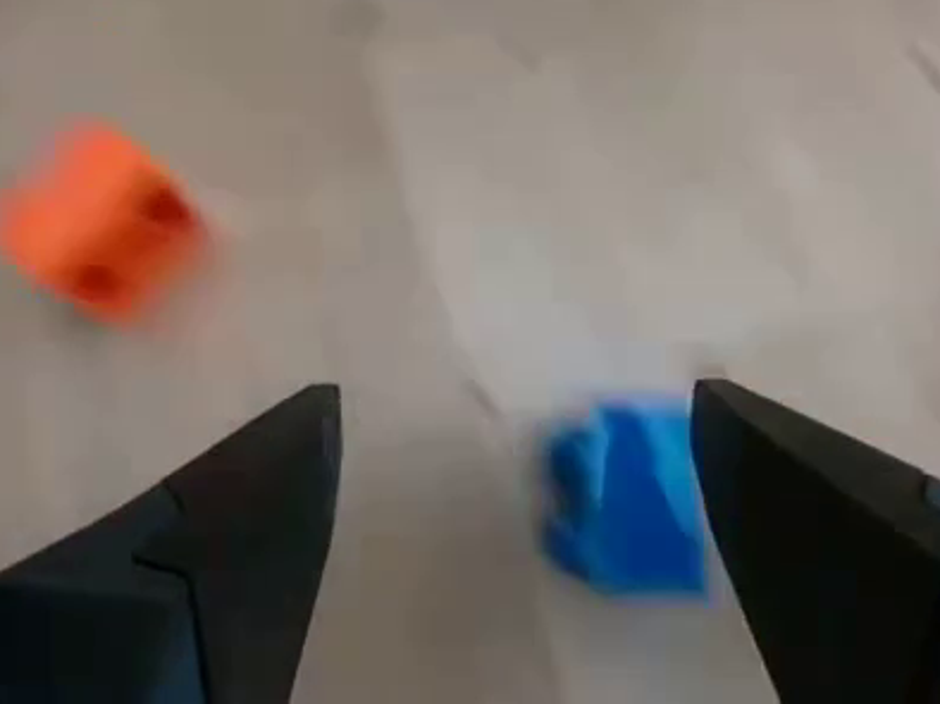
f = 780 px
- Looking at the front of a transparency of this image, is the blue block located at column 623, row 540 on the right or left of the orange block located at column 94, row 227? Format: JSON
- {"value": "right"}
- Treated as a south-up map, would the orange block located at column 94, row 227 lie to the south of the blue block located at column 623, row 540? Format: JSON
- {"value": "yes"}
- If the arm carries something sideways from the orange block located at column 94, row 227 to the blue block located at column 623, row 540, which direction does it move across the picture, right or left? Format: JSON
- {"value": "right"}
